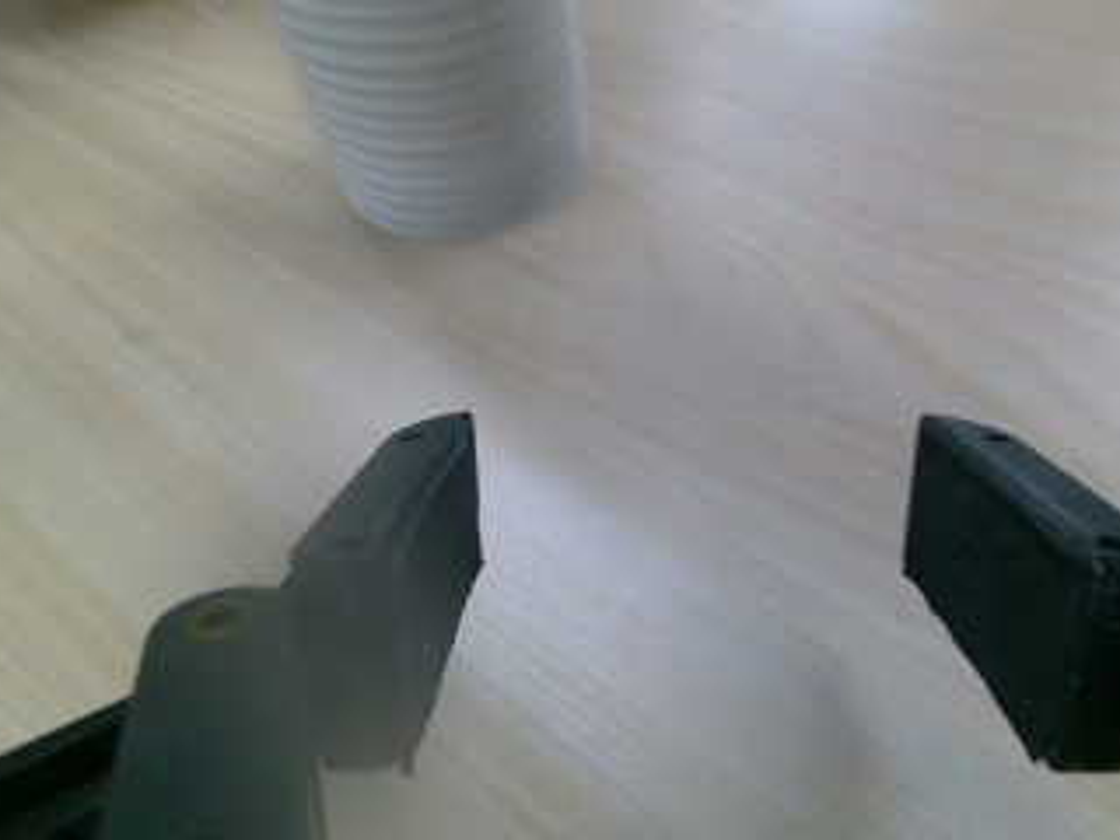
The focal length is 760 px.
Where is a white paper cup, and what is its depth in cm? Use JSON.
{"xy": [442, 78], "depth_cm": 16.5}
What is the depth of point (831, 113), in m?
0.227
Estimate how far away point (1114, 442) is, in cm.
15.7
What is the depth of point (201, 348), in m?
0.183
